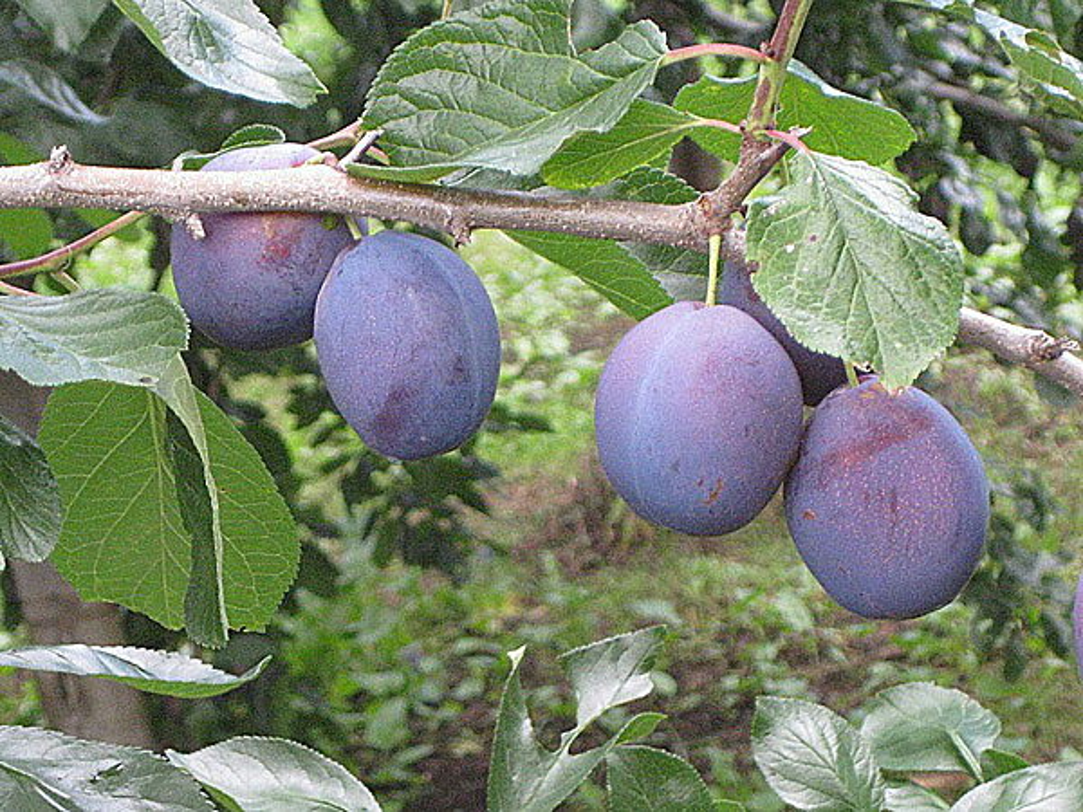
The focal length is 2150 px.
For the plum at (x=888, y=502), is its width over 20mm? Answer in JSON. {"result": true}
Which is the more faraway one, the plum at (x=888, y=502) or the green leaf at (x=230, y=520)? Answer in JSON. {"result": "green leaf"}
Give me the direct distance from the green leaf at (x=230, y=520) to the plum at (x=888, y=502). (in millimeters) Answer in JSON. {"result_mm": 144}
